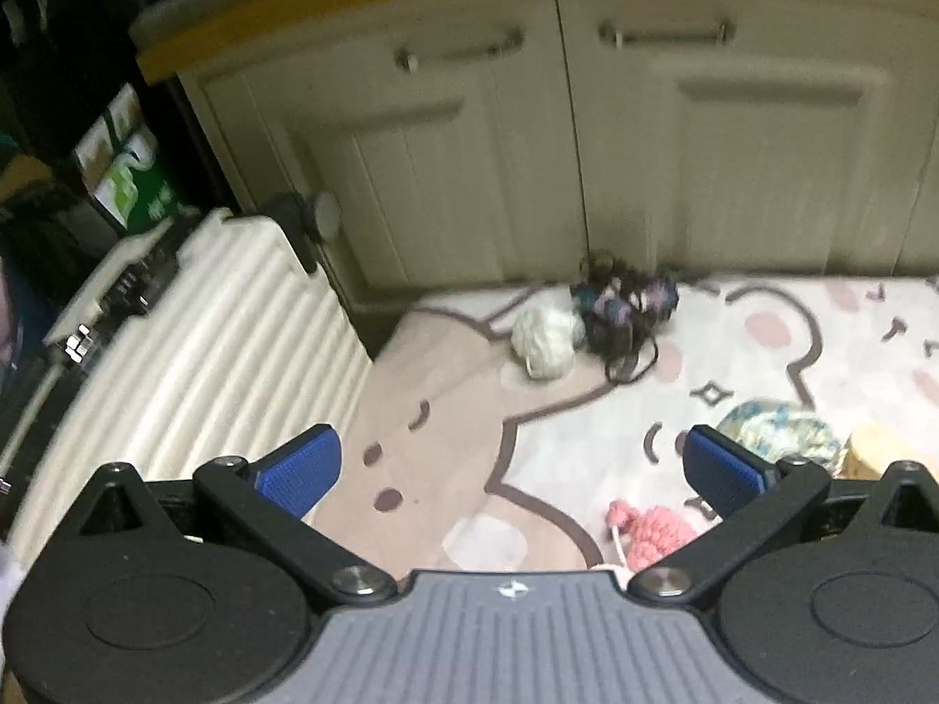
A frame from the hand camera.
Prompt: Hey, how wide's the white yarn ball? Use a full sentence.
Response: A grasp on the white yarn ball requires a jaw opening of about 59 mm.

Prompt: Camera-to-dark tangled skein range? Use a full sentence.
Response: The distance from the camera to the dark tangled skein is 440 mm.

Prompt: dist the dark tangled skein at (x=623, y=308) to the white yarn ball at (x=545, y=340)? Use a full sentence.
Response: The real-world distance between the dark tangled skein and the white yarn ball is approximately 73 mm.

